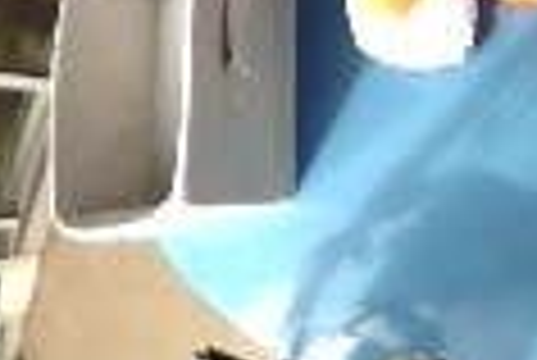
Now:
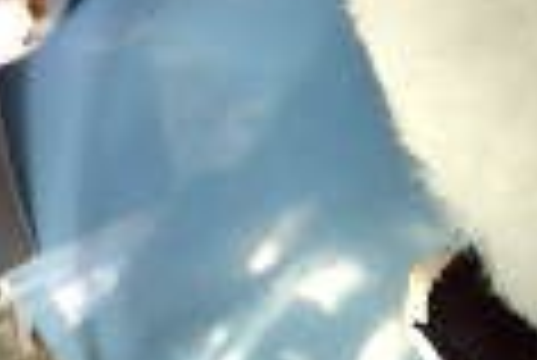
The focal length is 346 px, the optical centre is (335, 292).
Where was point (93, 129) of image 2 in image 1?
[440, 125]
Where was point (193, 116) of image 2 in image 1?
[523, 136]
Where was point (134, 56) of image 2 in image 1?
[491, 102]
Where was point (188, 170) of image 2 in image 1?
[513, 156]
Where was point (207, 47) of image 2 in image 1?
[536, 113]
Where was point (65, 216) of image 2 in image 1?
[369, 172]
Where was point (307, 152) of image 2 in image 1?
out of view
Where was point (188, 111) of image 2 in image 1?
[521, 133]
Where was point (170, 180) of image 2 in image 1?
[500, 159]
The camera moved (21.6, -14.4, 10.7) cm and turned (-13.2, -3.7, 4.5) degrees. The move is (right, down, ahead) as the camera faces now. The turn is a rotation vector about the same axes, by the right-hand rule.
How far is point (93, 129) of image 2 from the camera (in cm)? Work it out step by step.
In image 1: (440, 125)
Lens distortion: too large to triangulate
Estimated depth ≈ 13.5 cm
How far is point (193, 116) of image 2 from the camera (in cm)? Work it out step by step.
In image 1: (523, 136)
Lens distortion: too large to triangulate
Estimated depth ≈ 10.6 cm
